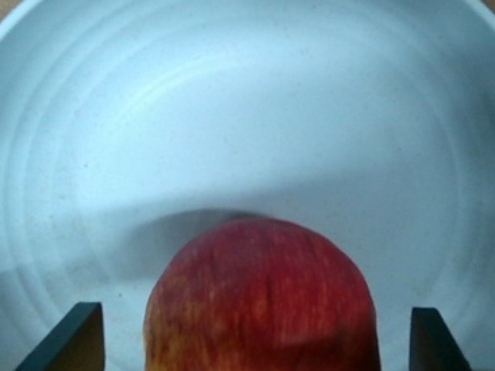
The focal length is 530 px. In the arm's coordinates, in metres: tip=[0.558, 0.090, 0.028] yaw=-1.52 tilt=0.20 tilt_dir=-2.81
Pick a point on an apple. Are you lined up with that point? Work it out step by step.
Apple: pixel (261, 320)
Spot straight below the gripper: (258, 338)
Offset right in the picture ~ 0.002 m
Offset up in the picture ~ 0.026 m
Picture right, in the arm's axes = (cos(yaw), sin(yaw)) = (cos(-1.52), sin(-1.52)) = (0.051, -0.999)
Picture up, in the arm's axes = (-sin(yaw), cos(yaw)) = (0.999, 0.051)
Move = offset right * picture right + offset up * picture up = 0.002 * (0.051, -0.999) + 0.026 * (0.999, 0.051) = (0.026, -0.001) m
Target = tip + move = (0.558, 0.090) + (0.026, -0.001) = (0.584, 0.089) m
Distance to move = sqrt(0.026**2 + (-0.001)**2) = 0.026 m
Lined up (within 0.02 m)? 0.026 >= 0.02, so no
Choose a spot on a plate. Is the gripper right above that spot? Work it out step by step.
Plate: pixel (219, 69)
Spot straight below the gripper: (258, 338)
Offset right in the picture ~ -0.008 m
Offset up in the picture ~ 0.081 m
Picture right, in the arm's axes = (cos(yaw), sin(yaw)) = (cos(-1.52), sin(-1.52)) = (0.051, -0.999)
Picture up, in the arm's axes = (-sin(yaw), cos(yaw)) = (0.999, 0.051)
Move = offset right * picture right + offset up * picture up = -0.008 * (0.051, -0.999) + 0.081 * (0.999, 0.051) = (0.081, 0.012) m
Target = tip + move = (0.558, 0.090) + (0.081, 0.012) = (0.639, 0.102) m
Distance to move = sqrt(0.081**2 + 0.012**2) = 0.082 m
Lined up (within 0.02 m)? 0.082 >= 0.02, so no
